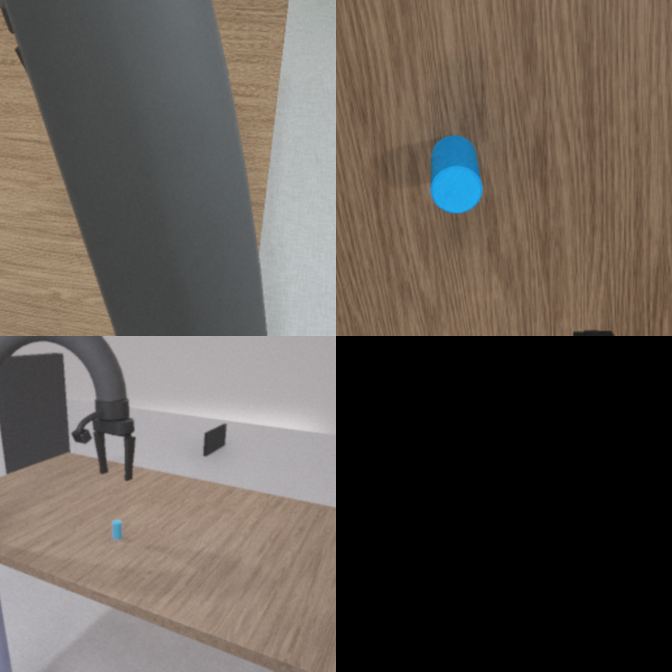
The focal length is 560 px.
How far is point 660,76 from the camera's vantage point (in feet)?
0.938

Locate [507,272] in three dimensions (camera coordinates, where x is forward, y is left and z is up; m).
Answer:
(0.318, -0.002, -0.059)

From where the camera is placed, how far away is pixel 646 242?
0.320m

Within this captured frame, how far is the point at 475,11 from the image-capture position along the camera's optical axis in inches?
10.38

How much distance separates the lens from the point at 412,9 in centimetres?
26.0

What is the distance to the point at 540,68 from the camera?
277mm

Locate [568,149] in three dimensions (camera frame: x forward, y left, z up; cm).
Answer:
(29.4, -3.2, 0.9)

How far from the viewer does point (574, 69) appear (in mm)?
280

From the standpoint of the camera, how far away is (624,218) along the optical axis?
1.026 feet

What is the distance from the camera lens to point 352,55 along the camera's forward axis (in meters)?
0.264

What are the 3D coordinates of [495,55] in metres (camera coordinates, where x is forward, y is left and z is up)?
(0.272, 0.005, 0.054)

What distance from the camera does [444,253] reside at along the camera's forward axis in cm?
30.9
